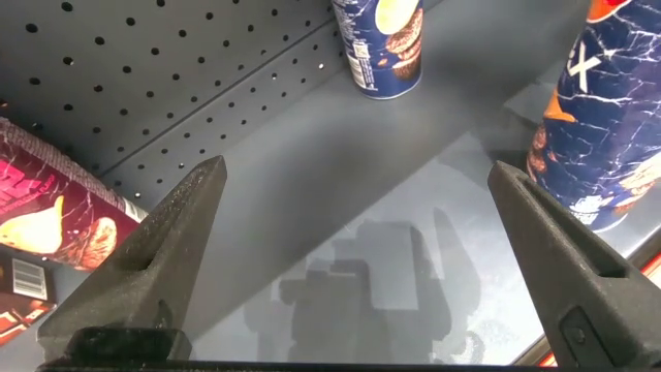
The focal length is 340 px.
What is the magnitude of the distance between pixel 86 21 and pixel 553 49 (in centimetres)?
39.1

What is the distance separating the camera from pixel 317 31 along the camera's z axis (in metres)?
0.322

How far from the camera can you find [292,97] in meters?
0.352

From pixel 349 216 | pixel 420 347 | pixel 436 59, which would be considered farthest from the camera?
pixel 436 59

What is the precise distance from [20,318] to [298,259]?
239 millimetres

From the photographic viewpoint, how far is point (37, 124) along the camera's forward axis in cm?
24.7

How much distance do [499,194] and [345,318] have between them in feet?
0.501

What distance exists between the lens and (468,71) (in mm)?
330

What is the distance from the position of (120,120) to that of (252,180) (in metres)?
0.118

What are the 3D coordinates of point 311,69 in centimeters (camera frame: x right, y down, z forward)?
(-1.9, -12.1, 34.5)

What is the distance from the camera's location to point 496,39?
0.347 m

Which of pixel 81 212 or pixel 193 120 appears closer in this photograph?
pixel 81 212

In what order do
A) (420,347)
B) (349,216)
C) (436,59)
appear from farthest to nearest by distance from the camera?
(436,59)
(349,216)
(420,347)

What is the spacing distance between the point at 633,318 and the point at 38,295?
0.382 m

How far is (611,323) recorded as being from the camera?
0.236 feet

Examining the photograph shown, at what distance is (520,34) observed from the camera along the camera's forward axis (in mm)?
344

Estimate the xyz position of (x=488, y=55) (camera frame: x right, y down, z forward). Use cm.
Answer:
(15.8, -13.4, 33.7)

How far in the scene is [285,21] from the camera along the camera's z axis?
0.979 ft

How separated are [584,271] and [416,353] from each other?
0.159 m

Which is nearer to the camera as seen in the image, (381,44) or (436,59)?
(381,44)

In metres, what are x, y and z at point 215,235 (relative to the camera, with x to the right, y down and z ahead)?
(-0.100, 0.040, 0.296)

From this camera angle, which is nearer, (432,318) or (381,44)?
(432,318)

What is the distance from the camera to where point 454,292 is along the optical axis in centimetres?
22.8
